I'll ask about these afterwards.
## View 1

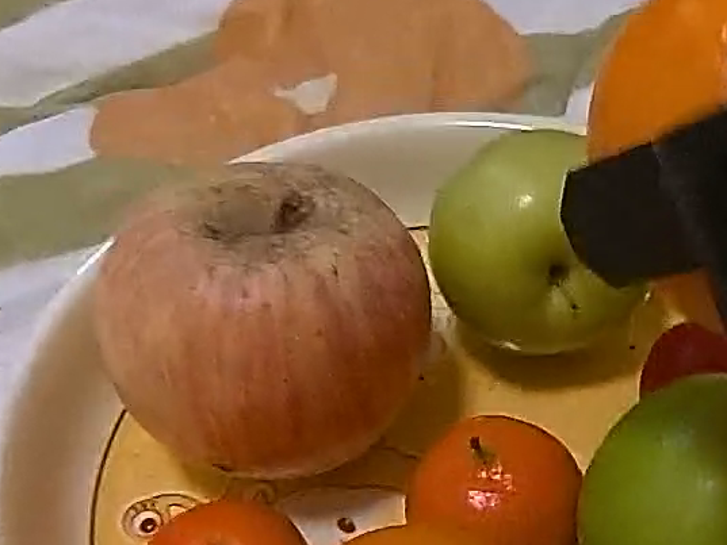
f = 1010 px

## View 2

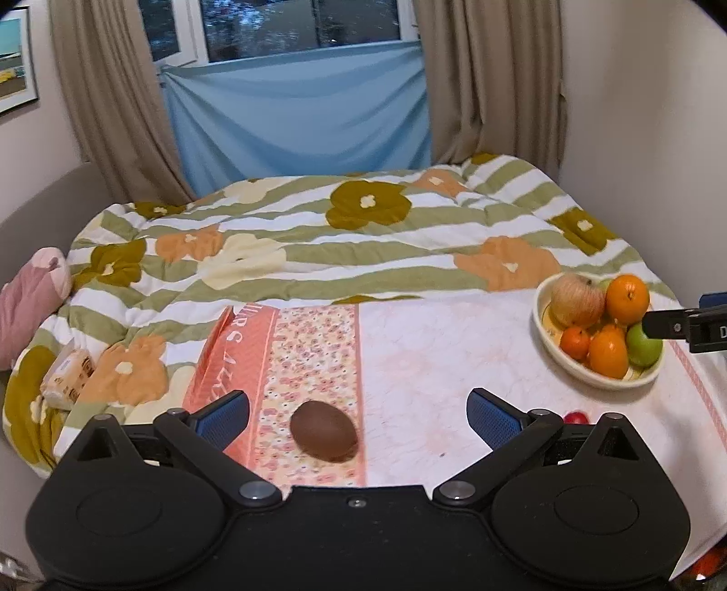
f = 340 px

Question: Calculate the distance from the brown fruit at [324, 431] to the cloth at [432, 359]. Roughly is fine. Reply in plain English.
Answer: It's about 0.15 m.

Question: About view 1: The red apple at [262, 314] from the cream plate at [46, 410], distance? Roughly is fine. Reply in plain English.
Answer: Approximately 0.07 m.

